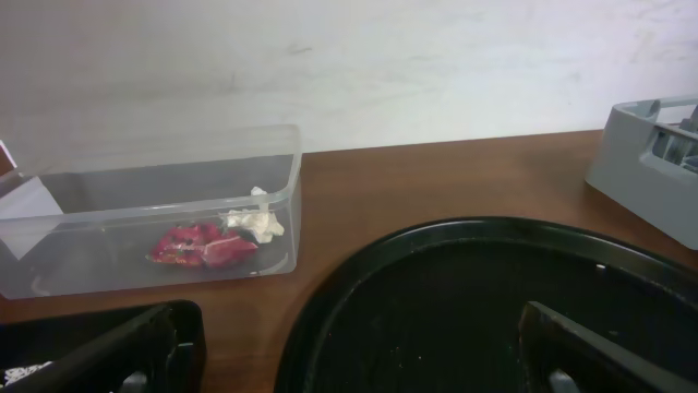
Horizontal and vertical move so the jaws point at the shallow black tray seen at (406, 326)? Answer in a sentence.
Getting the TCP in line with the shallow black tray seen at (406, 326) takes 4.7cm right and 15.1cm down.
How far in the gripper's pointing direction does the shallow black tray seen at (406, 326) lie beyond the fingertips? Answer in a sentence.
Only counting the approach direction, the shallow black tray seen at (406, 326) is forward of the fingertip plane by 14.3cm.
